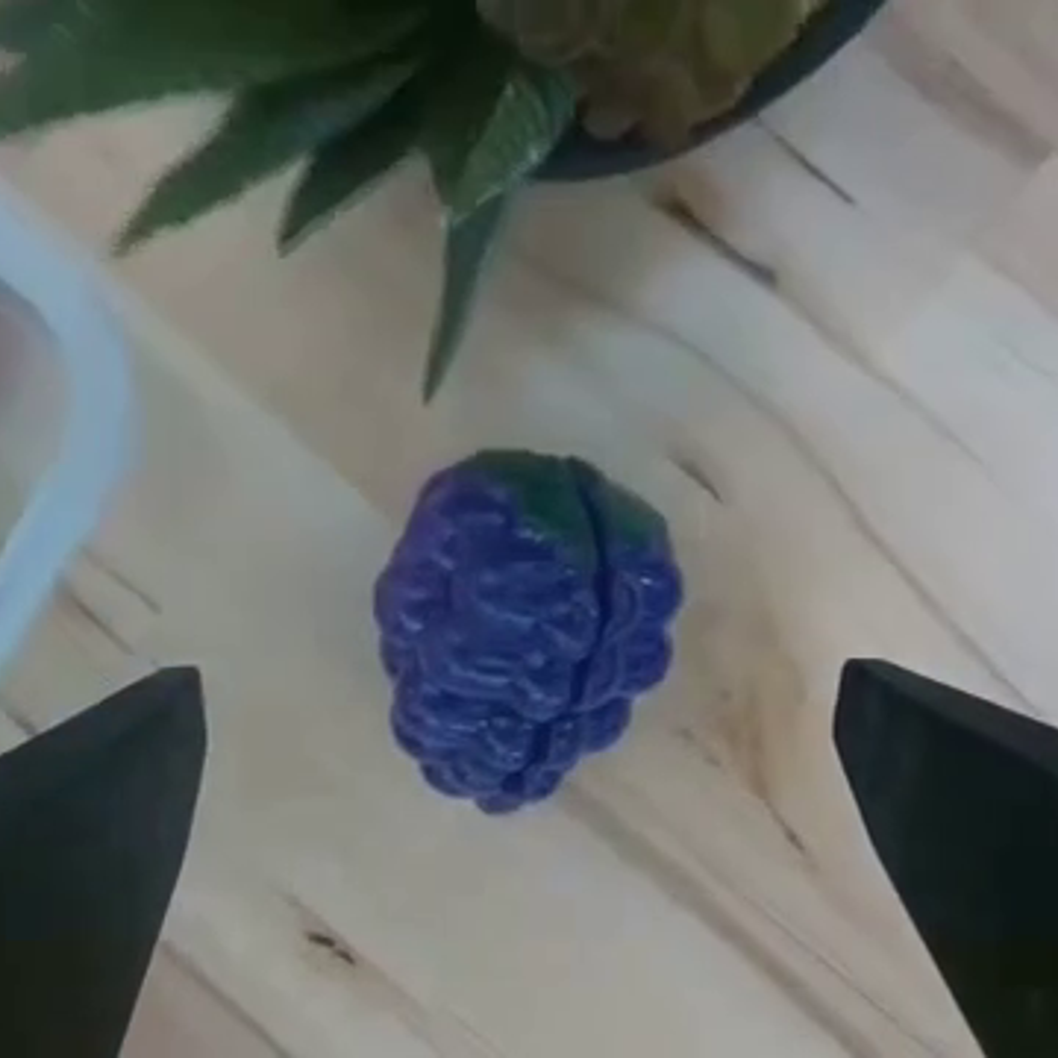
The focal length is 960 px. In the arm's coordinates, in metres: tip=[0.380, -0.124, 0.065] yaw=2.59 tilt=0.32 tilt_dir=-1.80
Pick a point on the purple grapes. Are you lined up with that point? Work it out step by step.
Purple grapes: at (524, 624)
Spot straight below the gripper: (527, 650)
Offset right in the image ≈ -0.001 m
Offset up in the image ≈ 0.004 m
Image right, in the arm's axes = (cos(yaw), sin(yaw)) = (cos(2.59), sin(2.59)) = (-0.852, 0.524)
Image up, in the arm's axes = (-sin(yaw), cos(yaw)) = (-0.524, -0.852)
Move = offset right · image right + offset up · image up = -0.001 · (-0.852, 0.524) + 0.004 · (-0.524, -0.852) = (-0.001, -0.004) m
Goal = tip + move = (0.380, -0.124) + (-0.001, -0.004) = (0.379, -0.128) m
Length of the move = √((-0.001)² + (-0.004)²) = 0.004 m
Lined up (within 0.02 m)? 0.004 < 0.02, so yes
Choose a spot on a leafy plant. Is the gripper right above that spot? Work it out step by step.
Leafy plant: at (368, 86)
Spot straight below the gripper: (527, 650)
Offset right in the image ≈ -0.019 m
Offset up in the image ≈ 0.069 m
Image right, in the arm's axes = (cos(yaw), sin(yaw)) = (cos(2.59), sin(2.59)) = (-0.852, 0.524)
Image up, in the arm's axes = (-sin(yaw), cos(yaw)) = (-0.524, -0.852)
Move = offset right · image right + offset up · image up = -0.019 · (-0.852, 0.524) + 0.069 · (-0.524, -0.852) = (-0.020, -0.069) m
Goal = tip + move = (0.380, -0.124) + (-0.020, -0.069) = (0.360, -0.193) m
Length of the move = √((-0.020)² + (-0.069)²) = 0.072 m
Lined up (within 0.02 m)? 0.072 ≥ 0.02, so no
